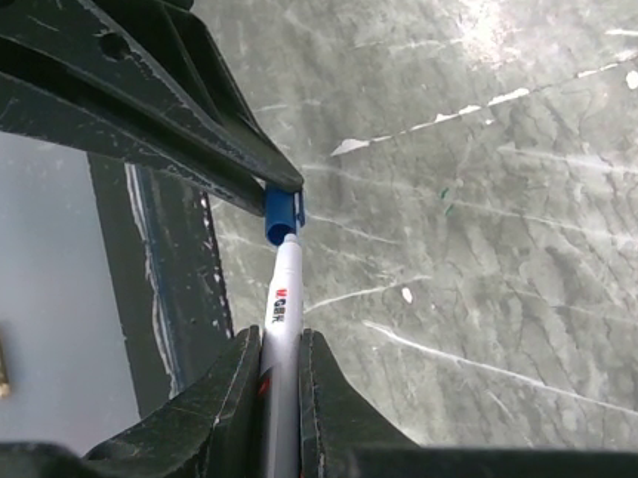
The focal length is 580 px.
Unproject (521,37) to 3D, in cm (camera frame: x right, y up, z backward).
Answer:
(9.2, 9.1, -27.0)

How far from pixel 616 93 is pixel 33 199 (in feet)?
1.53

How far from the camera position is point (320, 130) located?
0.34m

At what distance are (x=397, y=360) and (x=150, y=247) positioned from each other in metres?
0.21

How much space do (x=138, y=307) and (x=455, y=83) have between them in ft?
0.93

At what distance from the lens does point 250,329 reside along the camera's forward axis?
150 millimetres

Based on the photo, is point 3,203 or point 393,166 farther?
point 3,203

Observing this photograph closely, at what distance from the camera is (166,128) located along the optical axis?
0.19m

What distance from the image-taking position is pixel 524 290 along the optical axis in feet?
0.91

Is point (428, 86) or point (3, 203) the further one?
point (3, 203)

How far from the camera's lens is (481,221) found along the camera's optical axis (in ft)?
0.94

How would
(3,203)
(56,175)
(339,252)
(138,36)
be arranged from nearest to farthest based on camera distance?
(138,36) < (339,252) < (56,175) < (3,203)

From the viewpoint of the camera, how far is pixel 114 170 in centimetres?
44.2

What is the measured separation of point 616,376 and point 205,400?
0.22m

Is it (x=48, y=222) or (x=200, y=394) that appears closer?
(x=200, y=394)

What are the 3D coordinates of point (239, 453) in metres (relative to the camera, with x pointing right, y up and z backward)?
(-0.014, -0.037, -0.098)

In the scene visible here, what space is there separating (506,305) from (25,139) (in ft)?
1.44

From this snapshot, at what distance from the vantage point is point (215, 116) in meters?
0.20

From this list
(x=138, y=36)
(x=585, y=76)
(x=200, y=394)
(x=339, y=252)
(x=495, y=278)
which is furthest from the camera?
(x=339, y=252)

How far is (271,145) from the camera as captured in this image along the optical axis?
220 millimetres

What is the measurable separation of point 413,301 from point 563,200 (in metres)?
0.09

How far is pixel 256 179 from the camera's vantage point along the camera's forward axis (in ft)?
0.71

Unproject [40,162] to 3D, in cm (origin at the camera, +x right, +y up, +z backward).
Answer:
(-24.3, 6.7, -50.4)
